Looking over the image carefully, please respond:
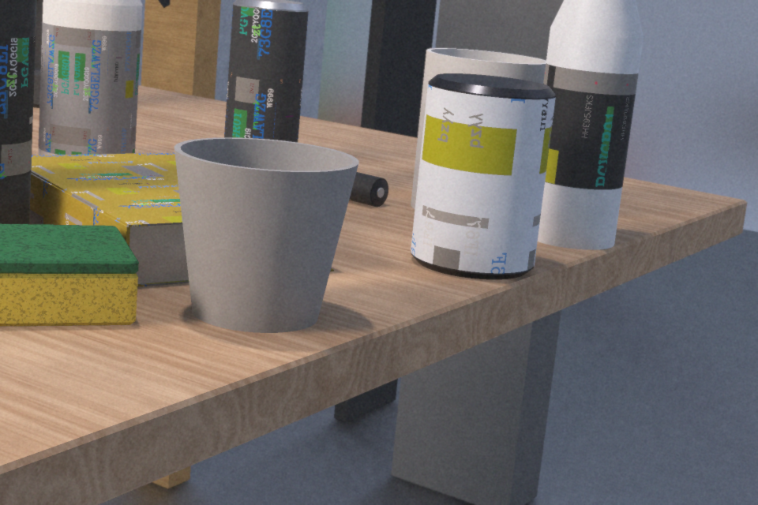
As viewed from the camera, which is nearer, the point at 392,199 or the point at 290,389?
the point at 290,389

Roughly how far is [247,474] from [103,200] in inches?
71.21

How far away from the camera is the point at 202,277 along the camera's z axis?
0.614m

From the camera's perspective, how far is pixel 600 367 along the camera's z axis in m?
3.305

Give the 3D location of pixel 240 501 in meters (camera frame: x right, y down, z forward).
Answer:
(-0.247, 0.445, 2.341)

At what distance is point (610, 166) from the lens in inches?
33.26

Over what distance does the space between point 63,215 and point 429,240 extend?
206 mm

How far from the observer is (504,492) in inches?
93.54

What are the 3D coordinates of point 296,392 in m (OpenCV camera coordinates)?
(-0.037, 0.062, 0.583)

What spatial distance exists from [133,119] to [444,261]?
30.4 cm

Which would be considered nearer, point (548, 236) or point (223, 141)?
point (223, 141)

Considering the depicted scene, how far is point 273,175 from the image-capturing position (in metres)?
0.584

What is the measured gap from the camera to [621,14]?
2.705 feet

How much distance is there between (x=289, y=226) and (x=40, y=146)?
1.309 ft

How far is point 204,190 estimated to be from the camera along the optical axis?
1.953 ft

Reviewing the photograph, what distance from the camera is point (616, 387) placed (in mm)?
3159

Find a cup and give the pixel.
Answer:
[260,229]

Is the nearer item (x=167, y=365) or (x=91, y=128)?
(x=167, y=365)
